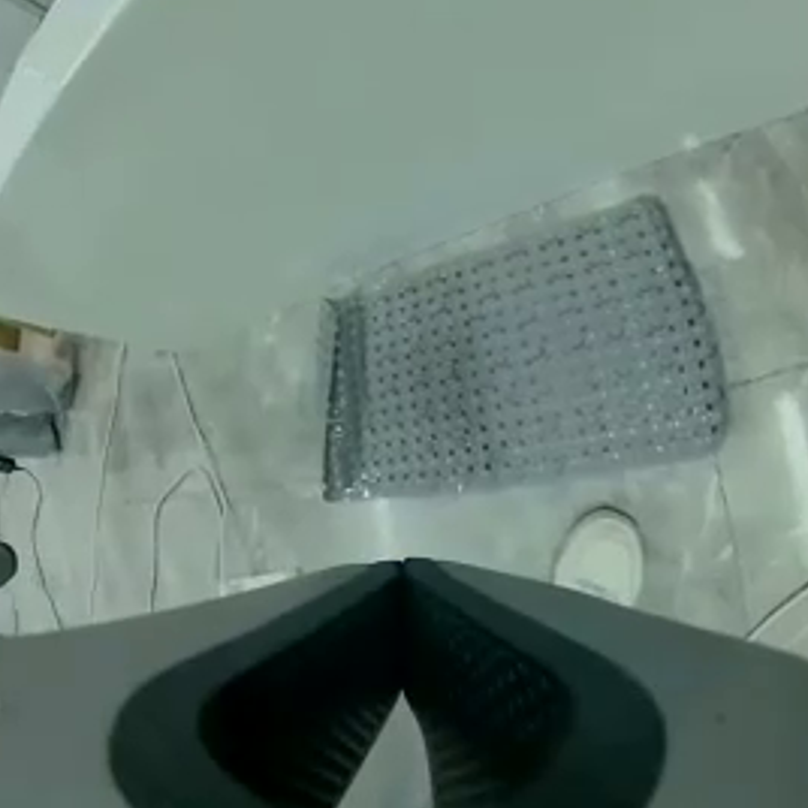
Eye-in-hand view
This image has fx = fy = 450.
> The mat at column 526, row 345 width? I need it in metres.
roughly 0.35 m
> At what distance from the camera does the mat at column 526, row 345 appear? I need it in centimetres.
That's 64 cm.
